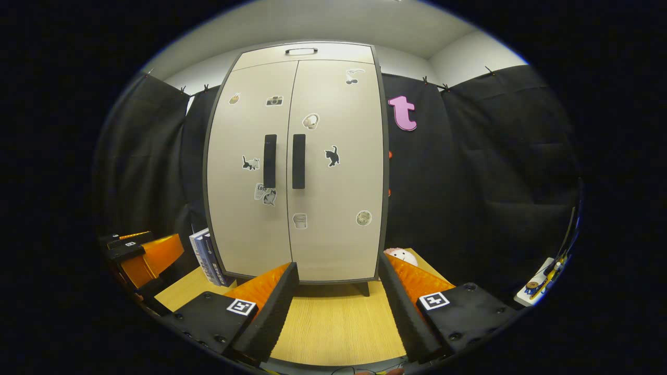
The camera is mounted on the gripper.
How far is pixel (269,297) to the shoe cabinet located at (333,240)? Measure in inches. 15.5 inches
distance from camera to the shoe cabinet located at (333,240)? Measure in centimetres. 46.2 centimetres
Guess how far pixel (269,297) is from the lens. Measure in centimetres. 8.0 centimetres
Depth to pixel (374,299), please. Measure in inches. 21.4 inches
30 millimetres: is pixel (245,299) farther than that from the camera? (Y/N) Y
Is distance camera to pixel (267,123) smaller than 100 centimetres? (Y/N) Y
